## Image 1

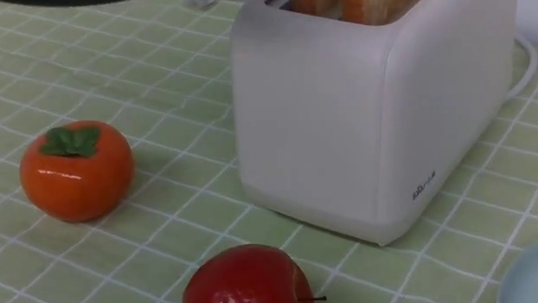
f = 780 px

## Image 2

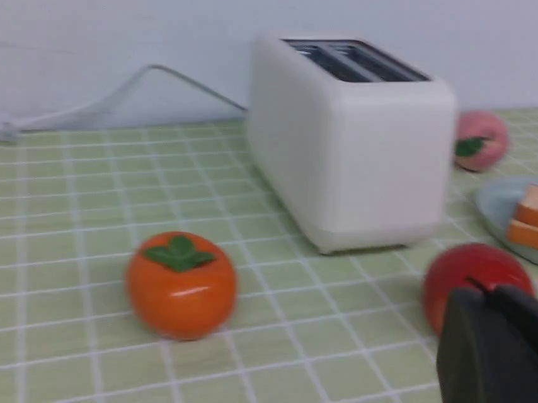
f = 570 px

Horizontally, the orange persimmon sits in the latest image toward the left.
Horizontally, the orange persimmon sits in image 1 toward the left.
